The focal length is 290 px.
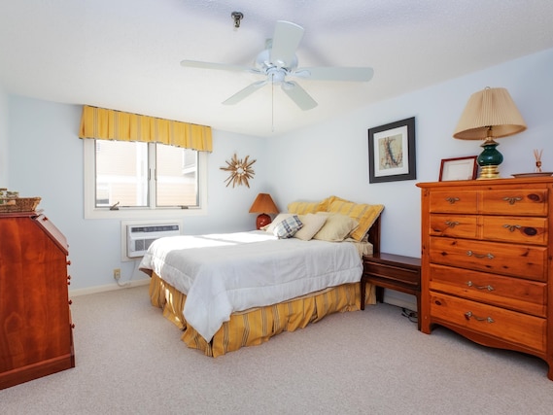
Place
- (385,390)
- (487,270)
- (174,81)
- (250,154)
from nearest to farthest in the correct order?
(385,390), (487,270), (174,81), (250,154)

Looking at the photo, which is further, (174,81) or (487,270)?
(174,81)

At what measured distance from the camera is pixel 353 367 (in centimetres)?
193

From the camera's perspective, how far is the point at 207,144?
4243 millimetres

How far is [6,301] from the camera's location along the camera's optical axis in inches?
66.8

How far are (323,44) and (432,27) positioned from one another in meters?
0.71

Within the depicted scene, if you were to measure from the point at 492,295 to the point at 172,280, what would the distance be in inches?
94.7

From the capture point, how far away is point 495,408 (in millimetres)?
1549

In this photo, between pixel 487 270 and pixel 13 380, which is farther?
pixel 487 270

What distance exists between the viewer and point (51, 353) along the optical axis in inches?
72.2

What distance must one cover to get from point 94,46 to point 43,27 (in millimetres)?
297

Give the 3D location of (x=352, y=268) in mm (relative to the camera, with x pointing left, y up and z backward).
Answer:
(-746, -605, -2879)

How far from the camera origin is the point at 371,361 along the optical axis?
79.1 inches

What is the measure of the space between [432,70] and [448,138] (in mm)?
634

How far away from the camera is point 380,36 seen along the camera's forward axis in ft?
6.59

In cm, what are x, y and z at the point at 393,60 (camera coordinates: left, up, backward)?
(-94, 118, -236)

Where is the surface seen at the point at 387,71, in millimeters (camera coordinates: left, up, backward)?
(-960, 1181, -2539)

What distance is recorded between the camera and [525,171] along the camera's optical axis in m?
2.32

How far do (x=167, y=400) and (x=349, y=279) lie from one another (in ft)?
6.02

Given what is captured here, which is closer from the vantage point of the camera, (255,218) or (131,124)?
(131,124)

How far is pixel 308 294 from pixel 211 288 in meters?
0.97

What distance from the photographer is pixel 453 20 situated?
184 cm

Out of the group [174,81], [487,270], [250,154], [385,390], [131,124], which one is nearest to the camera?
[385,390]
